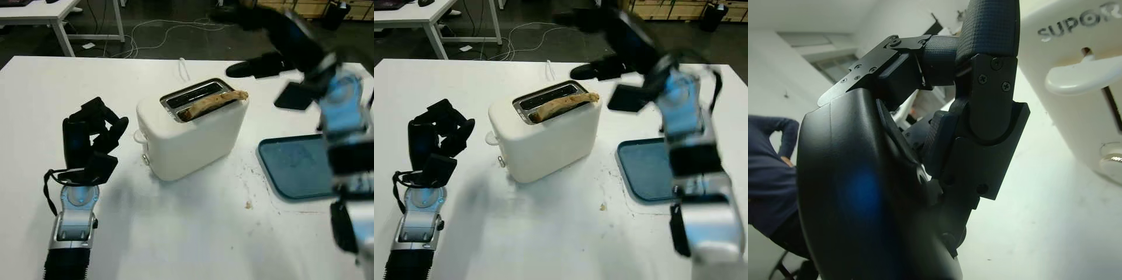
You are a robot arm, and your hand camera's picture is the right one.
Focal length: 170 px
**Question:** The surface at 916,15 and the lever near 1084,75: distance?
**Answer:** About 136.3 inches.

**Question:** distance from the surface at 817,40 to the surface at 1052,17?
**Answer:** About 137.4 inches.

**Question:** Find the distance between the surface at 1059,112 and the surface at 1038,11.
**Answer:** About 2.9 inches.

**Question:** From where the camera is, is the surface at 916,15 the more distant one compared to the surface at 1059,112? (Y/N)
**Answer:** Y.

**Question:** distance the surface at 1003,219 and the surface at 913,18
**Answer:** About 136.4 inches.

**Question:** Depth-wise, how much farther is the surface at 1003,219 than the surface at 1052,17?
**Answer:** About 4.2 inches.

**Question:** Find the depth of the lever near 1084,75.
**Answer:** About 2.9 inches.

